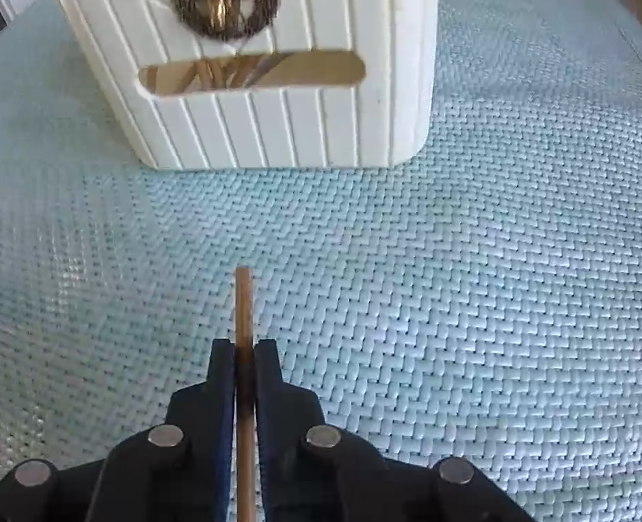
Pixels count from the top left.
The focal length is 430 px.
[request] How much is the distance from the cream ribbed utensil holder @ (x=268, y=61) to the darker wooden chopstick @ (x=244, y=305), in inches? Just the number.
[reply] 3.7
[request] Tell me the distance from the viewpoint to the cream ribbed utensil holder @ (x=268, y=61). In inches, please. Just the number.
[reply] 6.0
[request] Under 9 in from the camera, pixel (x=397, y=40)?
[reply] yes
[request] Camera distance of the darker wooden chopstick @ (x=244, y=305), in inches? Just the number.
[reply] 5.2
